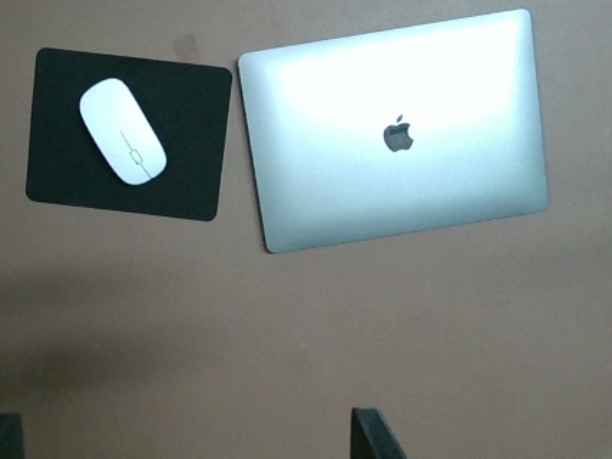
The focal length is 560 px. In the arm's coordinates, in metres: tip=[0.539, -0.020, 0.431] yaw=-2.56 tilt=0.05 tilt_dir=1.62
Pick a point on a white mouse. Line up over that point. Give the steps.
White mouse: pixel (116, 124)
Going straight down, the gripper lands at: (226, 217)
Gap right in the image ≈ -0.108 m
Gap up in the image ≈ 0.101 m
Image right, in the arm's axes = (cos(yaw), sin(yaw)) = (cos(-2.56), sin(-2.56)) = (-0.836, -0.549)
Image up, in the arm's axes = (-sin(yaw), cos(yaw)) = (0.549, -0.836)
Move = gap right × image right + gap up × image up = -0.108 × (-0.836, -0.549) + 0.101 × (0.549, -0.836) = (0.146, -0.025) m
Goal = tip + move = (0.539, -0.020) + (0.146, -0.025) = (0.685, -0.045) m
Distance to move = √(0.146² + (-0.025)²) = 0.148 m
Lined up already (within 0.02 m)? 0.148 ≥ 0.02, so no
